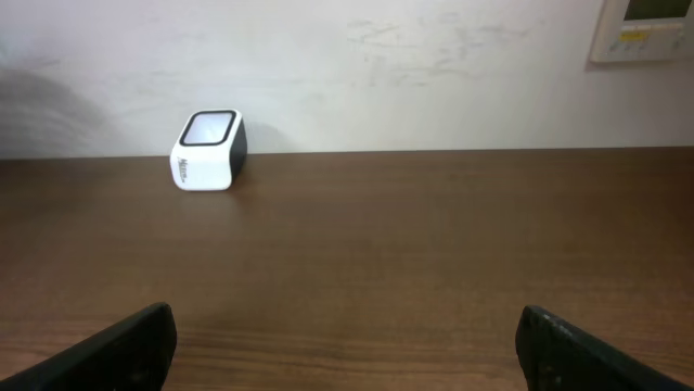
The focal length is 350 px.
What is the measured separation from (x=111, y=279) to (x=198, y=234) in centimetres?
10.2

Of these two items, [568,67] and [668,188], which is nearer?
[668,188]

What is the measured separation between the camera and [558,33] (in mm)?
504

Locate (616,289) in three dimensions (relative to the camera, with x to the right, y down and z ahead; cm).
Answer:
(25.1, 8.7, 32.0)

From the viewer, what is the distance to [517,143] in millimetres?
595

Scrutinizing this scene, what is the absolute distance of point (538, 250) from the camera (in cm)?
37.4

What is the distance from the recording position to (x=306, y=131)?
617 millimetres

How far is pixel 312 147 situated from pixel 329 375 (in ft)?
1.413

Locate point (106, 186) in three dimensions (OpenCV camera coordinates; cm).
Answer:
(-38.1, -1.3, 56.2)

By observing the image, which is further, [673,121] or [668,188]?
[673,121]

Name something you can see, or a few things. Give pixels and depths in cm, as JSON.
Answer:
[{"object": "small beige panel", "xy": [642, 26], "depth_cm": 48.4}, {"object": "plain white wall", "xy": [435, 75], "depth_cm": 55.0}]

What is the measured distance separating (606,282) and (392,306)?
20.5 cm

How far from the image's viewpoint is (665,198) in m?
0.447

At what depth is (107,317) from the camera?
1.061ft

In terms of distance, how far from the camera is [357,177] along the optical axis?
21.35 inches

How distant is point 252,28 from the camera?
0.541 meters

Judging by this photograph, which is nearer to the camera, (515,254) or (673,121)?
(515,254)

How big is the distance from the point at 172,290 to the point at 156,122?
399mm
